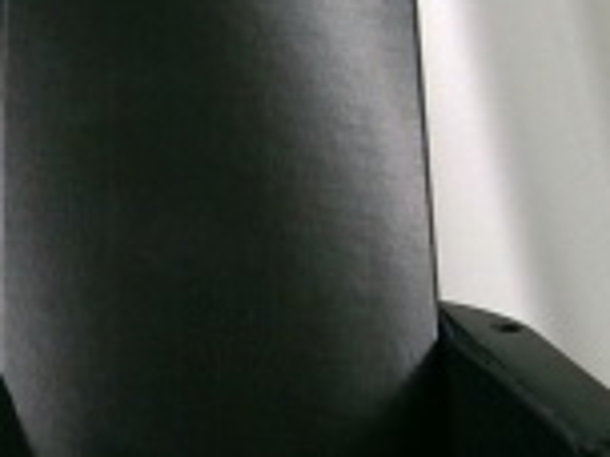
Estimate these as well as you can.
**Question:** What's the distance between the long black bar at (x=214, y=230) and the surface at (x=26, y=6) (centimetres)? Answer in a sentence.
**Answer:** As the crow flies, the long black bar at (x=214, y=230) to the surface at (x=26, y=6) is 3.2 centimetres.

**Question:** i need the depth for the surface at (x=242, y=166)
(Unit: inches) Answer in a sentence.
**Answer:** The distance from the camera to the surface at (x=242, y=166) is 3.7 inches.

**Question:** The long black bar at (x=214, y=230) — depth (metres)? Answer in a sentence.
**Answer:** From the viewpoint of this photo, the long black bar at (x=214, y=230) is 0.092 metres away.

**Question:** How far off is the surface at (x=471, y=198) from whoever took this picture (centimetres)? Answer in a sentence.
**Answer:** The surface at (x=471, y=198) lies at roughly 19.4 centimetres from the camera.

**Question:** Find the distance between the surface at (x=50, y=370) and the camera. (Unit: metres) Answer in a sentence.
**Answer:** From where the picture was taken, the surface at (x=50, y=370) is about 0.085 metres away.

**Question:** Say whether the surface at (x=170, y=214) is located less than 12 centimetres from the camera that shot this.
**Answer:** Yes

